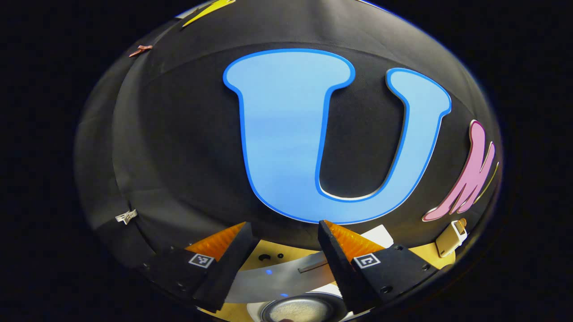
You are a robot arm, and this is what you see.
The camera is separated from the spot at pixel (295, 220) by 269 mm.
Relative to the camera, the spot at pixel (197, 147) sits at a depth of 238 mm.
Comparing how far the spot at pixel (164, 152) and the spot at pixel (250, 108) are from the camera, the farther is the spot at pixel (164, 152).
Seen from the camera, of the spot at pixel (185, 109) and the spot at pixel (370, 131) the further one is the spot at pixel (185, 109).
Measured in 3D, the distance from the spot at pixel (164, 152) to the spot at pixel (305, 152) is 356 mm.
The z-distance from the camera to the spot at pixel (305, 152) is 191 mm.
